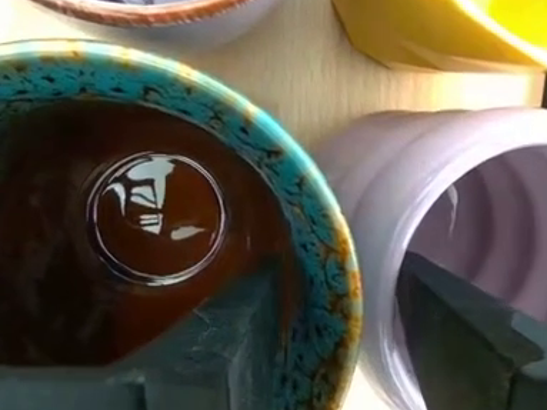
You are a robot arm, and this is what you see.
**Question:** Would the lilac mug seen at [497, 189] remain out ahead of the end effector after it moves 30 mm forward?
A) No
B) Yes
**Answer:** B

**Question:** Check: the lilac mug seen at [497, 189] lies to the left of the end effector?
A) No
B) Yes
**Answer:** A

